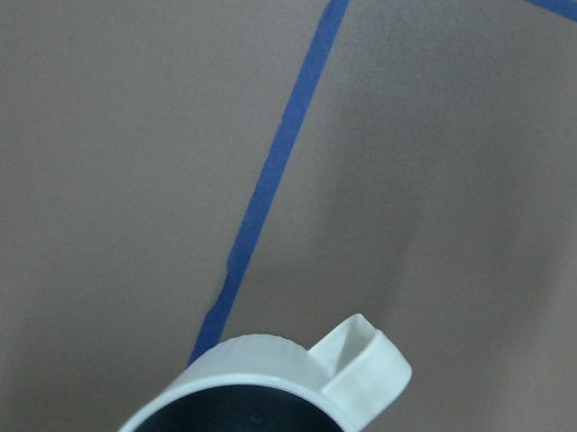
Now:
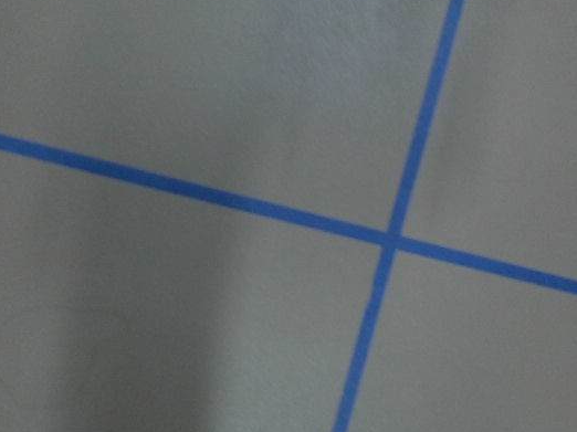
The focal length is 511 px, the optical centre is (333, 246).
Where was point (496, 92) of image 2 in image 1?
out of view
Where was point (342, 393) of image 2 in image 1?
[278, 119]
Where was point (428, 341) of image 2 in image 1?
[405, 67]
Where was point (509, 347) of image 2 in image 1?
[516, 92]
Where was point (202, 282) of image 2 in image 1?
out of view
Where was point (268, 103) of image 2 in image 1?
out of view
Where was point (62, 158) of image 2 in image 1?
out of view
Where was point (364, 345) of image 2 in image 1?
[316, 57]
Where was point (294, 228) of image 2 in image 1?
out of view
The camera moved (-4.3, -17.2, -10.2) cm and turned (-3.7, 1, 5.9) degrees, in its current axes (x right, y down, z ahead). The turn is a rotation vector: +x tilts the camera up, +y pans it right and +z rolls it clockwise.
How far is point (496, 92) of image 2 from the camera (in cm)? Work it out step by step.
In image 1: out of view, so can't triangulate
Depth: about 34.7 cm
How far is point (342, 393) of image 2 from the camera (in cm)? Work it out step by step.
In image 1: (278, 119)
Lens distortion: small
Without the rotation = (278, 119) rotated by (3.7, -1, -5.9) degrees = (253, 90)
Disparity in y = 90 - 393 = -303 px
Pixels from centre = 90 - 246 = -156 px
Depth = (focal length * move down - pixels from centre * move ahead) / disparity = (511 * (-17.2) - (-156) * (-10.2)) / (-303) = (-8789.2 - 1591.2) / (-303) = -10380.4 / (-303) = 34.3 cm
